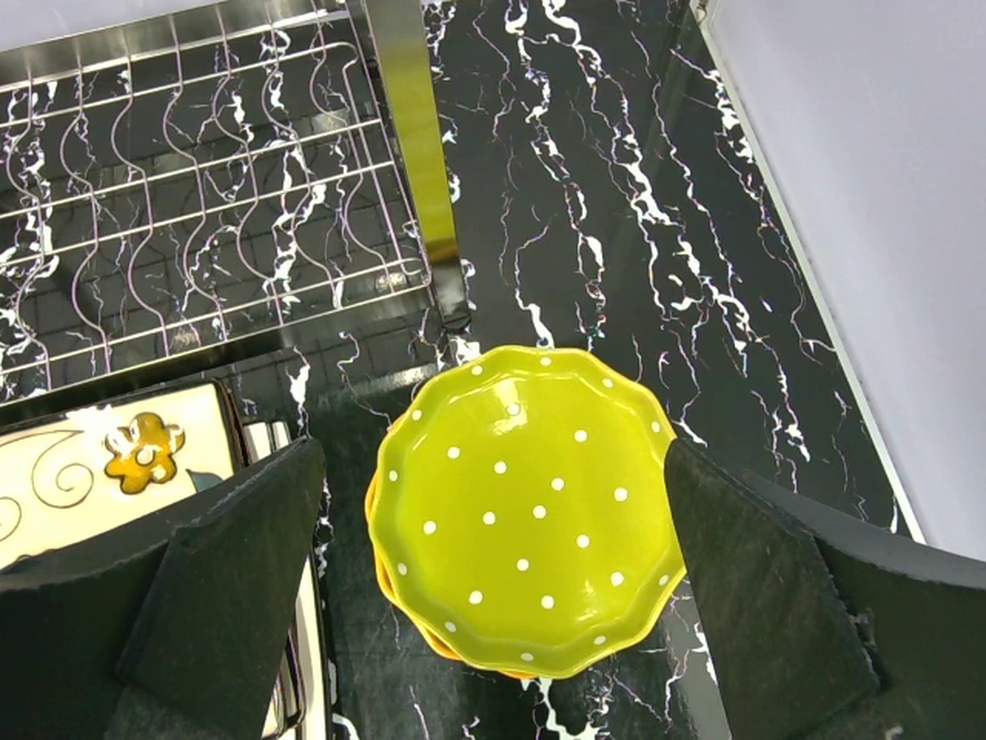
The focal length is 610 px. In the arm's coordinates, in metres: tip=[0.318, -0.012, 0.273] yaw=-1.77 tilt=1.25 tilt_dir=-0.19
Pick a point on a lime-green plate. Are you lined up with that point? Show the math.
Lime-green plate: pixel (521, 532)
Where the gripper would land if lowered straight down: (506, 549)
Error right in the picture ≈ 0.009 m
Error up in the picture ≈ 0.010 m
Picture right, in the arm's axes = (cos(yaw), sin(yaw)) = (cos(-1.77), sin(-1.77)) = (-0.198, -0.980)
Picture up, in the arm's axes = (-sin(yaw), cos(yaw)) = (0.980, -0.198)
Move = error right × picture right + error up × picture up = 0.009 × (-0.198, -0.980) + 0.010 × (0.980, -0.198) = (0.008, -0.011) m
Target = tip + move = (0.318, -0.012) + (0.008, -0.011) = (0.326, -0.023) m
Length of the move = √(0.008² + (-0.011)²) = 0.014 m
Lined up (within 0.02 m)? 0.014 < 0.02, so yes
